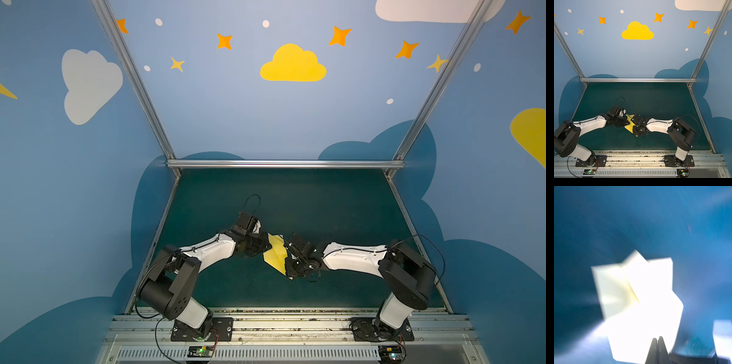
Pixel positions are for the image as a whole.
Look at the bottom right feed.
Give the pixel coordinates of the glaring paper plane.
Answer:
[644, 309]

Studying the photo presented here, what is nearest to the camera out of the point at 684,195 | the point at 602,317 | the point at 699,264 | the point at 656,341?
the point at 656,341

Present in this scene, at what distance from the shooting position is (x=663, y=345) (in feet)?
0.244

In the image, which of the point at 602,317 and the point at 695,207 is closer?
the point at 602,317

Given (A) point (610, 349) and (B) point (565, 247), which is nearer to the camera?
(B) point (565, 247)

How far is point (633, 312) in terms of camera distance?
0.422 feet

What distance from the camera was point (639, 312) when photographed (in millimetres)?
133

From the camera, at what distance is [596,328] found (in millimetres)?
112

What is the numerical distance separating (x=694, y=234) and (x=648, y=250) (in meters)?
0.097

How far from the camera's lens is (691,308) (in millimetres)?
193

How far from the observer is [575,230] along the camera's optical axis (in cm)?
9.0

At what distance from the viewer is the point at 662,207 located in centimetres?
12.4

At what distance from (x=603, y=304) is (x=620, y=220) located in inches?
3.25

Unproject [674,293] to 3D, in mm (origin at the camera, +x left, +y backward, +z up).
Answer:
(-52, -158, -28)

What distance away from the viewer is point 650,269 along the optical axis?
128 millimetres

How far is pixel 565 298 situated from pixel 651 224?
0.109 metres

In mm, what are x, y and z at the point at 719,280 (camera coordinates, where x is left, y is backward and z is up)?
(-207, -240, -13)

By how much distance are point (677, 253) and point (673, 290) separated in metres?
0.056
